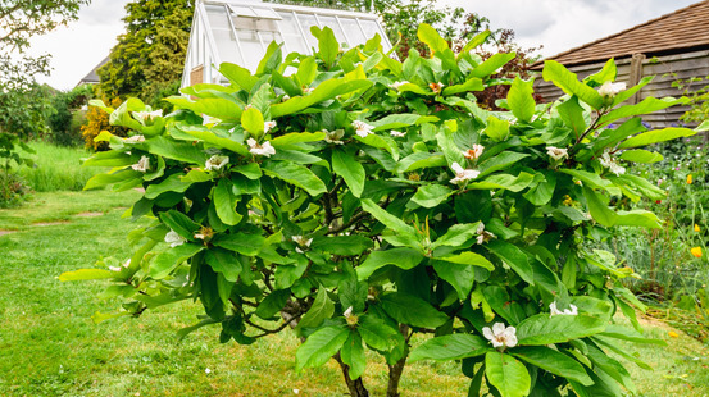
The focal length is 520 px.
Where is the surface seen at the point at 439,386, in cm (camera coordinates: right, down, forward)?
(50, 111, 304)

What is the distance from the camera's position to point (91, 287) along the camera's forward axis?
4.63 meters

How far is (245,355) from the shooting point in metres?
3.32

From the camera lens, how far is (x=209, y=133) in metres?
1.15

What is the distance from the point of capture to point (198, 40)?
14710mm

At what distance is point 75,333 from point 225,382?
4.50ft

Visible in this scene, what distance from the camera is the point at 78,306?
164 inches

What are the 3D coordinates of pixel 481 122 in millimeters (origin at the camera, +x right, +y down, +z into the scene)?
(336, -200, 1402)

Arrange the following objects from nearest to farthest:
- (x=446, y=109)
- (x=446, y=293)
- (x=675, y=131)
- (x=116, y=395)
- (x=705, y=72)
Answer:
(x=675, y=131) → (x=446, y=293) → (x=446, y=109) → (x=116, y=395) → (x=705, y=72)

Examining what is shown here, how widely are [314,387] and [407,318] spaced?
191cm

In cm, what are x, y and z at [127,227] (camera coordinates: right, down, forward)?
(-322, 42, 741)

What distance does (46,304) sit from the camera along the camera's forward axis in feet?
13.7

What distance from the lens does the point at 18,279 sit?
4800 mm

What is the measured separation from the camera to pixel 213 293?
1310mm

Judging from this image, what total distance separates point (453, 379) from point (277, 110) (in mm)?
2448

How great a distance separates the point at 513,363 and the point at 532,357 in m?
0.06

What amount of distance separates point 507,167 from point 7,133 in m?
10.1

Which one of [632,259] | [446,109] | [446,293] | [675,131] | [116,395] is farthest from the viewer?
[632,259]

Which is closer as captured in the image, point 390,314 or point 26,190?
point 390,314

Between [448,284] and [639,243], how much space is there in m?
4.05

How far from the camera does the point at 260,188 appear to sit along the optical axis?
1.22 m

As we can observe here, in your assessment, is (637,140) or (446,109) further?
(446,109)

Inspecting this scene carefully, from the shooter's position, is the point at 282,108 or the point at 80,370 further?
the point at 80,370
